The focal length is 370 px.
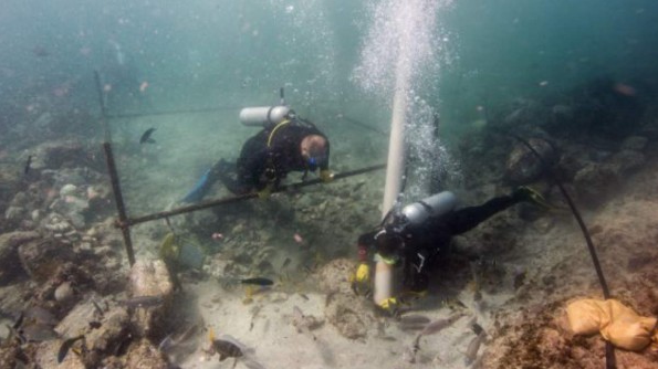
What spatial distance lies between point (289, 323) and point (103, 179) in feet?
32.5

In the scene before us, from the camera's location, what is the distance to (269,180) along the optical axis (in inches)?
272

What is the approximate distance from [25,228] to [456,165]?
11944 mm

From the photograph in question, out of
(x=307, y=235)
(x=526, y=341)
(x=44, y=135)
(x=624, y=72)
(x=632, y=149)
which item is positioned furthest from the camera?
(x=624, y=72)

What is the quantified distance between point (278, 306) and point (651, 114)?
15727 mm

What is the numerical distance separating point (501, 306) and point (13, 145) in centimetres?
2197

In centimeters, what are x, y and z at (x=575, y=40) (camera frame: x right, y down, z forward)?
(5337, -3122, 7960)

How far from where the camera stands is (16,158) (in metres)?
14.4

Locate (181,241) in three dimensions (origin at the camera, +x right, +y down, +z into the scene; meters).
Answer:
(-2.93, 1.14, 7.33)

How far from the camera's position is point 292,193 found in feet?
32.7

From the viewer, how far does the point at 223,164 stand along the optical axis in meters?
9.87

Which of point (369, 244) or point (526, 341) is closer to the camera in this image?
point (526, 341)

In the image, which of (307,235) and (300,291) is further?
(307,235)

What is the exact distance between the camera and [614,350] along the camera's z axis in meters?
3.59

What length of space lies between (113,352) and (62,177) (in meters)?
9.28

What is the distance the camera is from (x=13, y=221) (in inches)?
373

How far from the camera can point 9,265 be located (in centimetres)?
735

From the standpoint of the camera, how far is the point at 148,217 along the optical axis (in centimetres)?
619

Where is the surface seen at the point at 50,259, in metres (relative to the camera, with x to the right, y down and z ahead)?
(-5.25, 1.41, 6.94)

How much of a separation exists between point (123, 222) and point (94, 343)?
1914 millimetres

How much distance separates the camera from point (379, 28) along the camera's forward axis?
1520 cm

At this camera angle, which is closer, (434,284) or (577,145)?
(434,284)

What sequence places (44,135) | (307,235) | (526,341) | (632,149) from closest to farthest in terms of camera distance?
(526,341) < (307,235) < (632,149) < (44,135)
